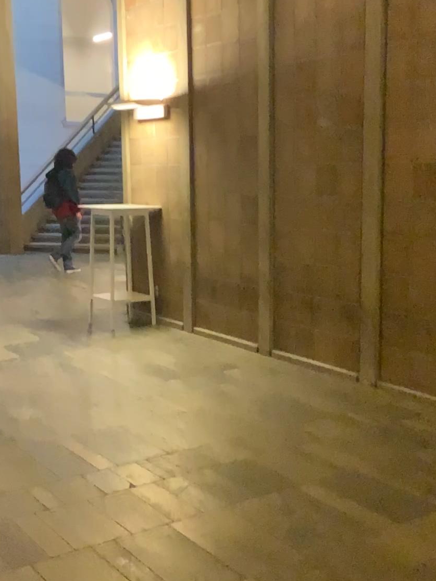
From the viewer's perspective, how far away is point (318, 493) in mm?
3873

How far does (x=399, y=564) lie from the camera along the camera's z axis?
3171mm

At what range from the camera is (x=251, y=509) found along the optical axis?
12.2 ft

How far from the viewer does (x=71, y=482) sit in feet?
13.3
